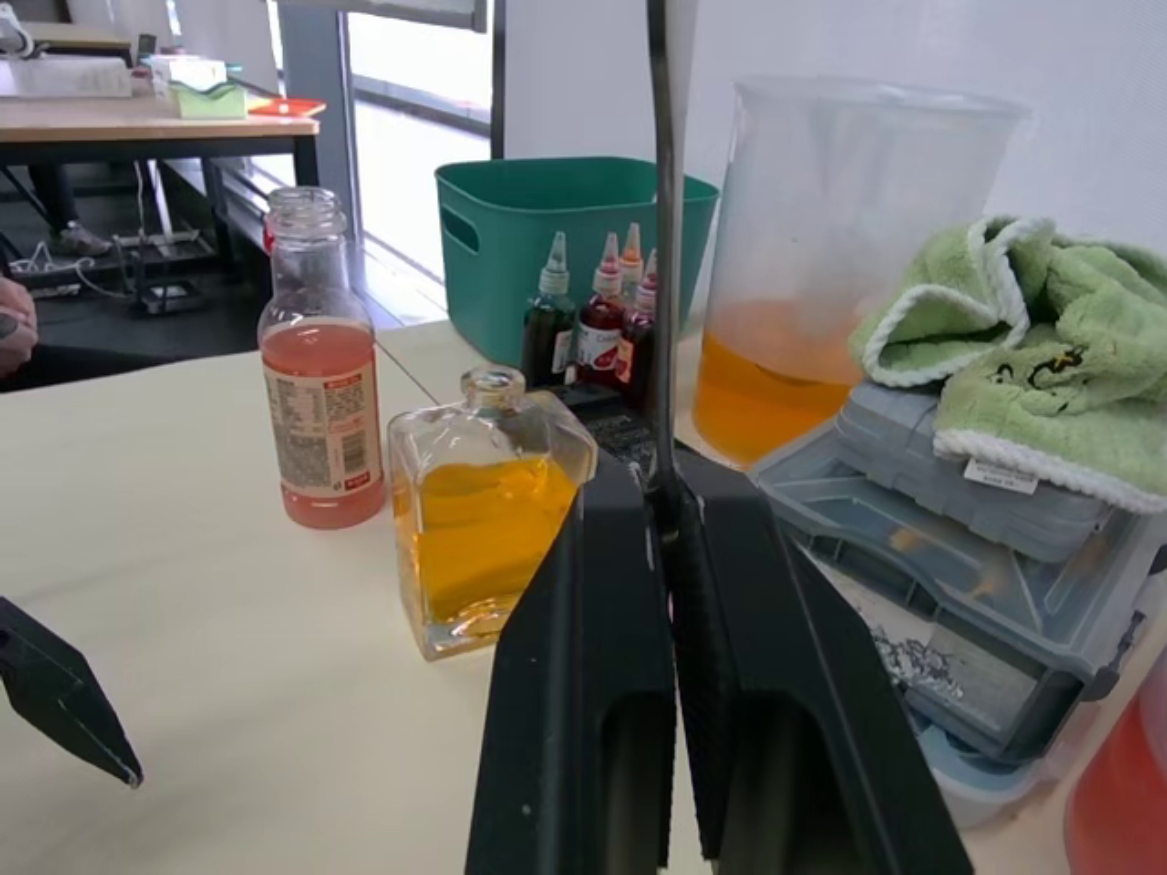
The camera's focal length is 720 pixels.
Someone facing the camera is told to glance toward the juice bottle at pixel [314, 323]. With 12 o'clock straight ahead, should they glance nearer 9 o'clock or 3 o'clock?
3 o'clock
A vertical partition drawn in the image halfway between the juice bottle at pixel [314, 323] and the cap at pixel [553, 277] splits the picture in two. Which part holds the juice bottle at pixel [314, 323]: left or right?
left
